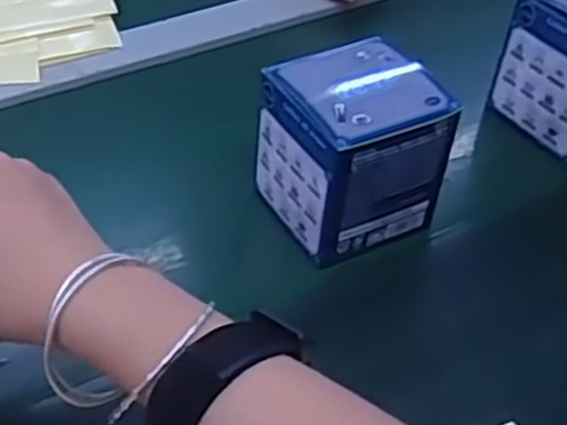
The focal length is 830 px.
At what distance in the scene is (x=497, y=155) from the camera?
2.052 feet

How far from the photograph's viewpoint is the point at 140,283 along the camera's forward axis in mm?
312

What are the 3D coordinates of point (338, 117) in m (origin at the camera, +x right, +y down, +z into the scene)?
(0.028, -0.050, 0.445)

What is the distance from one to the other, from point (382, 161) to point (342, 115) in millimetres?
33

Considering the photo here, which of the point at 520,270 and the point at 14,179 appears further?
the point at 520,270

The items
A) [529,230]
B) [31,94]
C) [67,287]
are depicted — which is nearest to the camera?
[67,287]

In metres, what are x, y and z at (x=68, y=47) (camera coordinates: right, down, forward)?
(-0.163, -0.125, 0.620)

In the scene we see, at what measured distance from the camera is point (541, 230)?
2.138 feet

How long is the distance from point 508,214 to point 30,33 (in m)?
0.39

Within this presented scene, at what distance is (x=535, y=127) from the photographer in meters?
0.59

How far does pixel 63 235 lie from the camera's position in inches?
12.91

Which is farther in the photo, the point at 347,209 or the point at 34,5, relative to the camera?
the point at 34,5

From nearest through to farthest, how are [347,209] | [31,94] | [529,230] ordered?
[347,209], [31,94], [529,230]

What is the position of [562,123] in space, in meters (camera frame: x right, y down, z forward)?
(0.180, -0.058, 0.567)

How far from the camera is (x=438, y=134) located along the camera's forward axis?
464 millimetres

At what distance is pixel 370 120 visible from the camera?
0.45 meters

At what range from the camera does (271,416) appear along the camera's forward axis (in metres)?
0.27

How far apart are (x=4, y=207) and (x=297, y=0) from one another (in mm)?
440

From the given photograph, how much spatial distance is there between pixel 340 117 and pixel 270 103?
2.00 inches

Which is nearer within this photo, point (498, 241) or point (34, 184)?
point (34, 184)

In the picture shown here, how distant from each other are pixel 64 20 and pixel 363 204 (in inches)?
12.01

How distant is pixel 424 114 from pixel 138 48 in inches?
10.55

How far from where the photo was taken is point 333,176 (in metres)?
0.45
